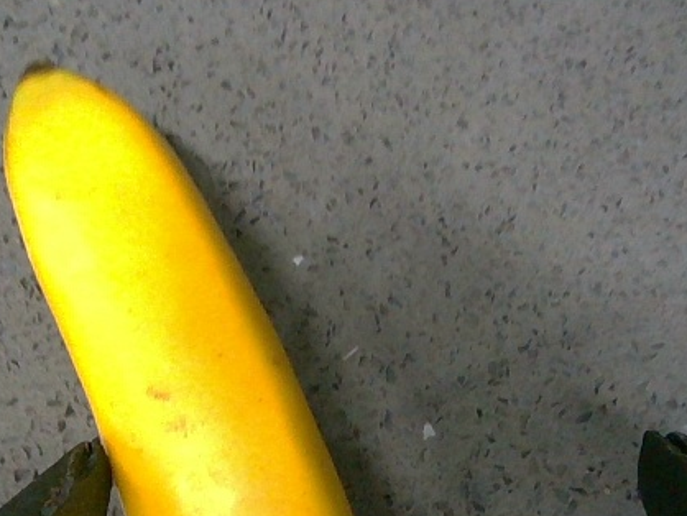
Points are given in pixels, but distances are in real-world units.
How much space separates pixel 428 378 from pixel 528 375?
24 millimetres

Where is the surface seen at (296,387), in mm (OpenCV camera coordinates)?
(-8, 22, 112)

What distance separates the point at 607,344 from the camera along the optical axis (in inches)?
6.35

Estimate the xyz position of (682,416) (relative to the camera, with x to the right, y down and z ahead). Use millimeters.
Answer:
(80, 38, 157)

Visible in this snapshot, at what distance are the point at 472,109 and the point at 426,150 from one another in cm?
1.9

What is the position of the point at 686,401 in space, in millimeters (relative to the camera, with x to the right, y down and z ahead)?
(82, 35, 159)

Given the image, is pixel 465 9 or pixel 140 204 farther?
pixel 465 9

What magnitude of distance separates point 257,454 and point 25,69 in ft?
0.388

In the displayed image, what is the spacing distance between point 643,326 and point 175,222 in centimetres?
11.7

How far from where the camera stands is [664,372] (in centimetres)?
16.1

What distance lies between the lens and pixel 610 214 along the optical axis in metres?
0.174

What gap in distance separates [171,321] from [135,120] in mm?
46

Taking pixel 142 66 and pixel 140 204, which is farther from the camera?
pixel 142 66

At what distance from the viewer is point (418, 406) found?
0.148 metres

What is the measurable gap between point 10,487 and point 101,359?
4.5 cm

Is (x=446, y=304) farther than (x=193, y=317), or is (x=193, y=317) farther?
(x=446, y=304)

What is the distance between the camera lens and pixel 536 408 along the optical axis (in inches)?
6.02

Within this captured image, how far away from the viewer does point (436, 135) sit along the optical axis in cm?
17.4

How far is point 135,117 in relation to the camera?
13.2 centimetres

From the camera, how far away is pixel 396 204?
6.52 inches

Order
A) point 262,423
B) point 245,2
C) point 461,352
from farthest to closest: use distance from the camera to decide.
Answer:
1. point 245,2
2. point 461,352
3. point 262,423

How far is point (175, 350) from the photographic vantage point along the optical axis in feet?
0.345

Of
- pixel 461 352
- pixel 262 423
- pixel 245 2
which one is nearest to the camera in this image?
pixel 262 423
